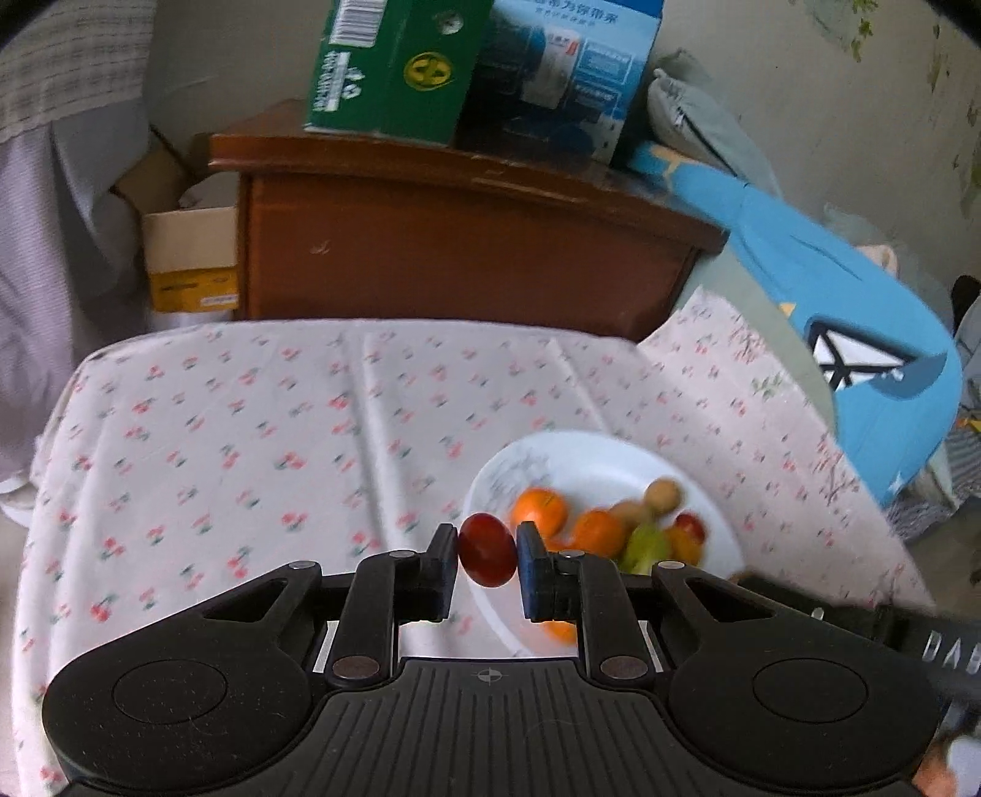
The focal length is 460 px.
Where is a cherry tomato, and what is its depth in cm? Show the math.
Position in the image: (488, 552)
Opposite edges: (487, 514), (487, 587)
Size in the image = 587 - 514 = 73 px
True size ≈ 2.4 cm
Depth = focal length × true size / size in the image = 460 × 2.4 / 73 = 15.1 cm
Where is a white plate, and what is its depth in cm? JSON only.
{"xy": [594, 469], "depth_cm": 32.6}
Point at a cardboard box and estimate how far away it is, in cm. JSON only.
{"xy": [393, 70], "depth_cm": 24.2}
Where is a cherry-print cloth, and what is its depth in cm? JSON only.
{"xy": [206, 458], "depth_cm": 24.8}
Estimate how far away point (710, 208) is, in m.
0.428
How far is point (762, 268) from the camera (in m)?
0.373
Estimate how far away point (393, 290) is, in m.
0.383
